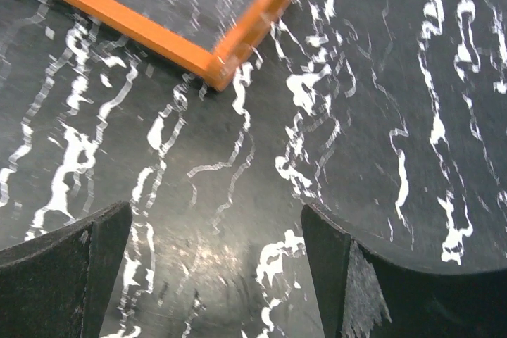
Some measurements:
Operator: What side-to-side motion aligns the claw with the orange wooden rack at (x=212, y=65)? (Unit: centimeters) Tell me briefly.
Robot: 0.4 cm left, roughly.
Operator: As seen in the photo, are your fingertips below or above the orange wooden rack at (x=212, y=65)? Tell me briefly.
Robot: In the photo, the fingertips are below the orange wooden rack at (x=212, y=65).
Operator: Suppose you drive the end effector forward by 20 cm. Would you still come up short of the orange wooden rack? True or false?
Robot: False
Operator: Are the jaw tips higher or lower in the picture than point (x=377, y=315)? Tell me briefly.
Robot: The jaw tips are higher in the picture.
